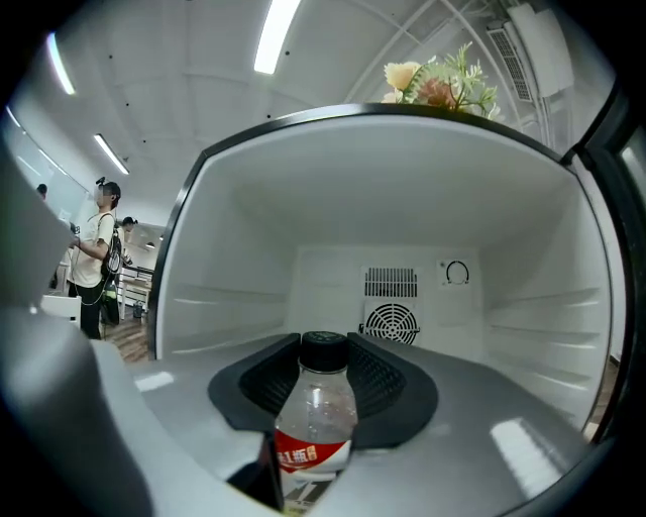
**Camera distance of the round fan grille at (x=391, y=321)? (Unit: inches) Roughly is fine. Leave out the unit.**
9

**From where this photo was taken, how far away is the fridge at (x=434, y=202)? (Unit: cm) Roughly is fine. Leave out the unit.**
13

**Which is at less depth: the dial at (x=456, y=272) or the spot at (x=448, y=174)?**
spot at (x=448, y=174)

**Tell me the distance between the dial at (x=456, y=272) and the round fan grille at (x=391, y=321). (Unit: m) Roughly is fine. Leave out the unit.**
0.14

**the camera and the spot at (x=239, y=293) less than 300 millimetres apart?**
yes

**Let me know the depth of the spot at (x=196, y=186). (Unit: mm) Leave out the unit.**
95

